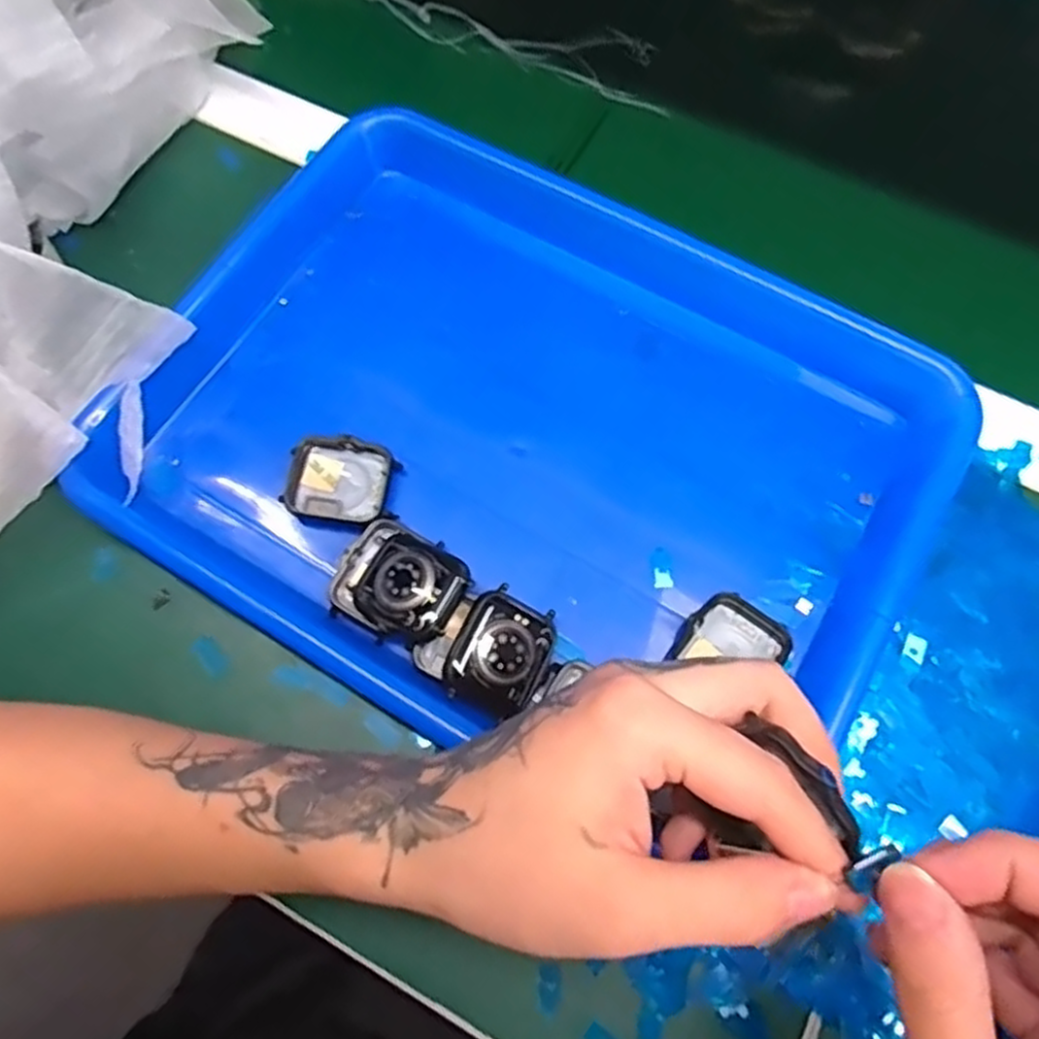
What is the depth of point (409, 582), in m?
0.295
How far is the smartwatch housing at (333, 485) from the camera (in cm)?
32.7
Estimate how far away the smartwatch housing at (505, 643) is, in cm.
29.6
